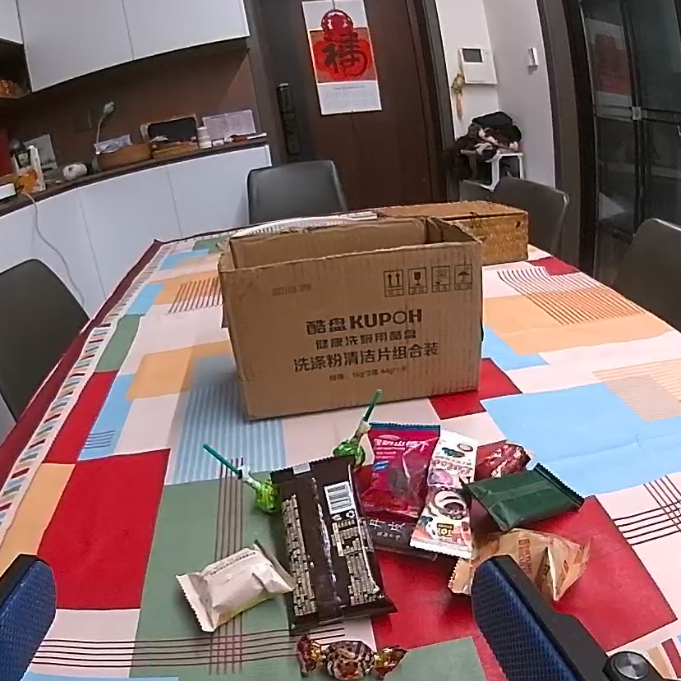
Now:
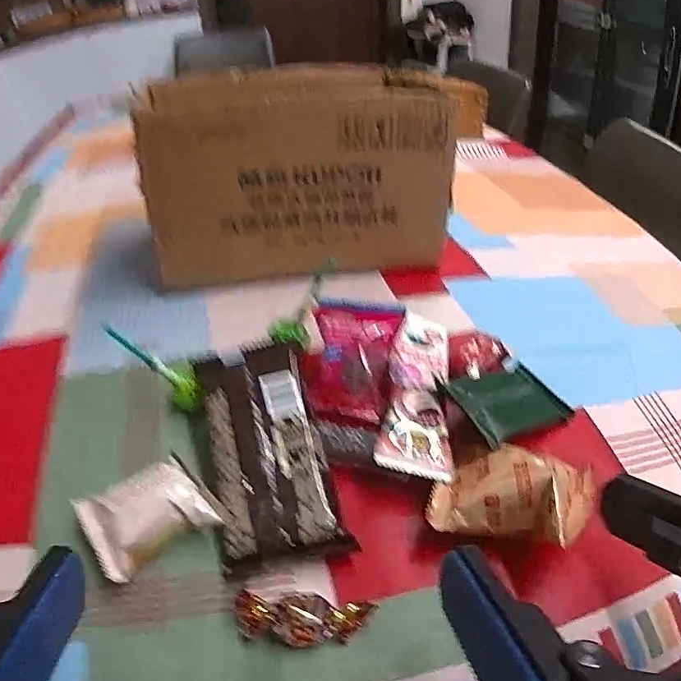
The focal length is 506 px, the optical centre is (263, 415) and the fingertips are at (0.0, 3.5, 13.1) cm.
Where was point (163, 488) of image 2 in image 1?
[247, 565]
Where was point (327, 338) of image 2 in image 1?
[377, 453]
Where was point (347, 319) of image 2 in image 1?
[393, 438]
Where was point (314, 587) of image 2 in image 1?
[359, 637]
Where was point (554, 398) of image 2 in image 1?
[566, 489]
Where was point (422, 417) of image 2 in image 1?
[450, 511]
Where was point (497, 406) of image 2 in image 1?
[513, 499]
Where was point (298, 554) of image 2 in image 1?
[348, 614]
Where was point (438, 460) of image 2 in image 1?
[461, 542]
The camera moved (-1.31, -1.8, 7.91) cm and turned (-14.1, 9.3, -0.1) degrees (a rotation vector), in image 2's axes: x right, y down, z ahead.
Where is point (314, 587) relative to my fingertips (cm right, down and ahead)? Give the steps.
Match in image 1: (359, 637)
Lens distortion: too large to triangulate
Depth by eye ≈ 21.9 cm
Right of the camera ≈ 2.3 cm
Down from the camera ≈ 7.8 cm
From the fingertips = (right, down, depth) - fingertips = (2.3, 7.8, 21.9) - (0.0, 3.5, 13.1) = (2.3, 4.3, 8.8) cm
Between the fingers? no
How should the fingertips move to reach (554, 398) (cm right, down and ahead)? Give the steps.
Match in image 1: (566, 489)
Lens distortion: too large to triangulate
Depth by eye ≈ 27.6 cm
Right of the camera ≈ 18.0 cm
Down from the camera ≈ -1.1 cm
From the fingertips = (right, down, depth) - fingertips = (18.0, -1.1, 27.6) - (0.0, 3.5, 13.1) = (18.0, -4.6, 14.5) cm
Between the fingers? no
